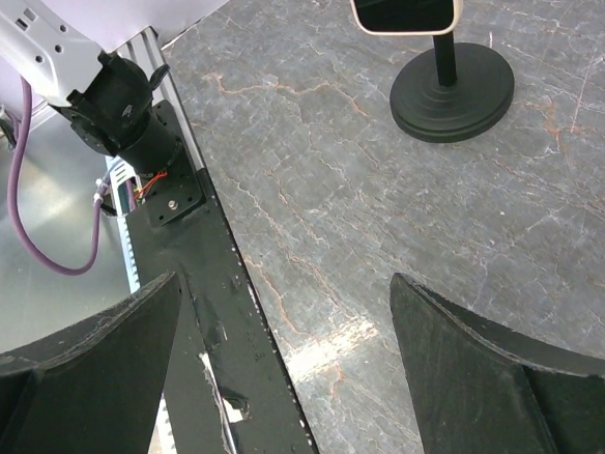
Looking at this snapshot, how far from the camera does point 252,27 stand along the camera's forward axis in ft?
1.859

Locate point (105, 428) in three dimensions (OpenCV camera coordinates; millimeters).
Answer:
(-43, 44, 87)

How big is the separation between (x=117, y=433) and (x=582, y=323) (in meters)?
0.302

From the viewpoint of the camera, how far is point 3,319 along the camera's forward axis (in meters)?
0.491

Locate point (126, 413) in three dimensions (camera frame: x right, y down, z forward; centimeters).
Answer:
(-4.3, 4.6, 9.8)

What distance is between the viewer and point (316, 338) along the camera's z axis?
342 millimetres

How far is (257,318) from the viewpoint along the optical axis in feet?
1.207

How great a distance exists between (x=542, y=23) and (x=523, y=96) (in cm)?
9.1

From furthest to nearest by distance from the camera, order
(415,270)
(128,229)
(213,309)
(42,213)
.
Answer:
(42,213)
(128,229)
(213,309)
(415,270)

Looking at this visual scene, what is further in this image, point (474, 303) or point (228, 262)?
point (228, 262)

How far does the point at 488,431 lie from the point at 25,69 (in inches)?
16.30

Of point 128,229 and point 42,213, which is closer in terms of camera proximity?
point 128,229

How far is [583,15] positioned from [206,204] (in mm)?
415

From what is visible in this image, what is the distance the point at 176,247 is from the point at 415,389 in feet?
1.186

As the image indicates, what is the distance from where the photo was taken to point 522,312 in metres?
0.297

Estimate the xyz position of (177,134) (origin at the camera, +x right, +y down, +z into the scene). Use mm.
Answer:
(-160, -118, 512)

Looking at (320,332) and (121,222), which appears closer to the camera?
(320,332)

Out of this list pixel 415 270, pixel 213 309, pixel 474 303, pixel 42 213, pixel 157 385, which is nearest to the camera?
pixel 157 385

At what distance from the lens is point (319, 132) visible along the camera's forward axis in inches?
17.26

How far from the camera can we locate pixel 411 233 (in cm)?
35.2

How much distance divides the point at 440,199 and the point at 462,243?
0.146ft

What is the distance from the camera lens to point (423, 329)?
4.50 inches

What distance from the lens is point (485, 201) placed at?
1.120 feet
